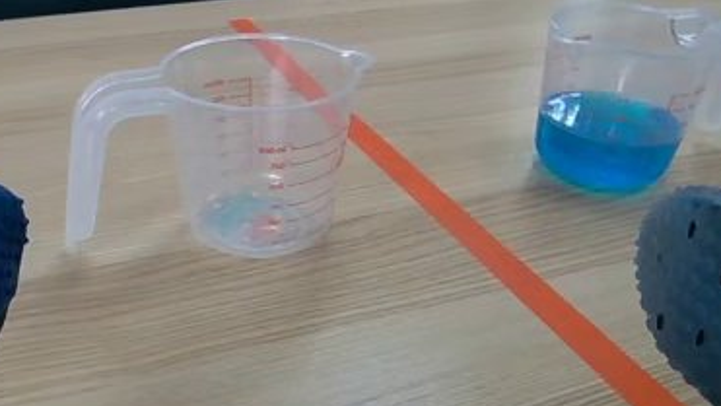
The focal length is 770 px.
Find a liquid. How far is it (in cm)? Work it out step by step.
Position in the image: (599, 138)
Edge pixels: (539, 123), (671, 161)
Apparent span = √((671 - 539)² + (161 - 123)²) = 137 px
True span ≈ 7.4 cm
Distance from the camera = focal length × true span / apparent span = 770 × 7.4 / 137 = 41.6 cm
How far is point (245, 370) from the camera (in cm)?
30.8
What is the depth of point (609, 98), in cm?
40.2
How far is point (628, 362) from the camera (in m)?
0.316
